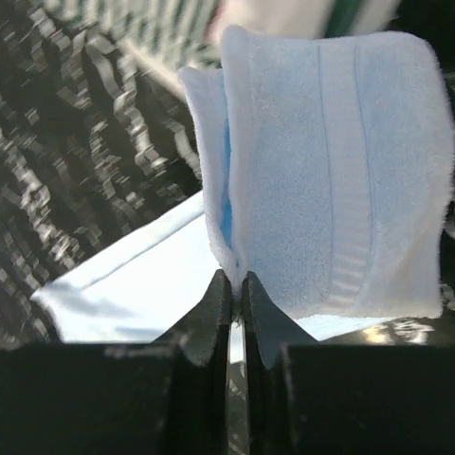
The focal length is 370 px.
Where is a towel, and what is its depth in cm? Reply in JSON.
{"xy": [325, 136], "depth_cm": 19.8}
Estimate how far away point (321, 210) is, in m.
0.189
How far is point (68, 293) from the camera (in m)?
0.501
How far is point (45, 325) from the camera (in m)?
0.563
